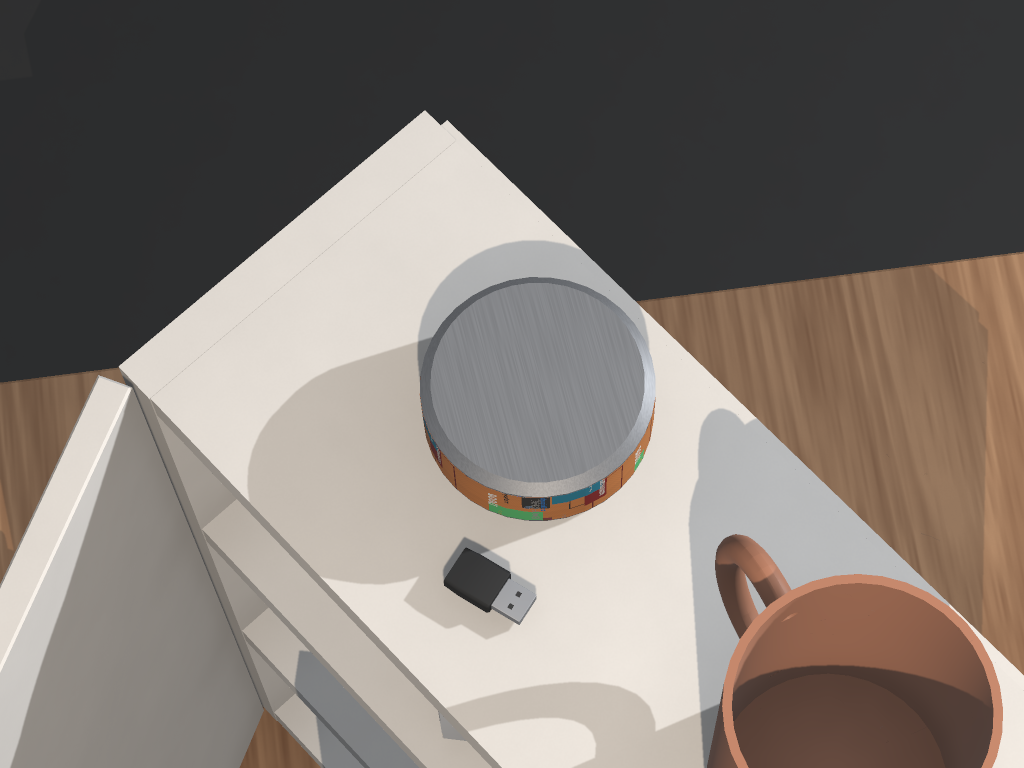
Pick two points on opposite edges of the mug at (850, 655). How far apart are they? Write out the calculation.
Real span: about 8.1 cm
Opposite edges: (734, 651), (991, 661)
Span in the image = sqrt((991 - 734)^2 + (661 - 651)^2) = 257 px
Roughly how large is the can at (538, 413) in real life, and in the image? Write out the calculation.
Real span: about 8.8 cm
Opposite edges: (538, 277), (538, 520)
Span in the image = 520 - 277 = 243 px
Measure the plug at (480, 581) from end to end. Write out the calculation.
Real span: about 3.1 cm
Opposite edges: (453, 565), (528, 610)
Span in the image = sqrt((528 - 453)^2 + (610 - 565)^2) = 87 px
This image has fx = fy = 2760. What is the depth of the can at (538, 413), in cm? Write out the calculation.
Distance from the camera = focal length * real span / span in the image = 2760 * 8.8 / 243 = 100.0 cm
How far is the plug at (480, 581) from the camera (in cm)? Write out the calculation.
Distance from the camera = focal length * real span / span in the image = 2760 * 3.1 / 87 = 98.3 cm
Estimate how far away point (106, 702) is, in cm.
114.9
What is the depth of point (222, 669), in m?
1.34
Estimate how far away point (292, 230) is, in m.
1.05
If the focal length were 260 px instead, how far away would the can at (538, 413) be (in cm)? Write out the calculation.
Distance from the camera = focal length * real span / span in the image = 260 * 8.8 / 243 = 9.4 cm
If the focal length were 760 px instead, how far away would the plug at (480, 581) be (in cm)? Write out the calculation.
Distance from the camera = focal length * real span / span in the image = 760 * 3.1 / 87 = 27.1 cm
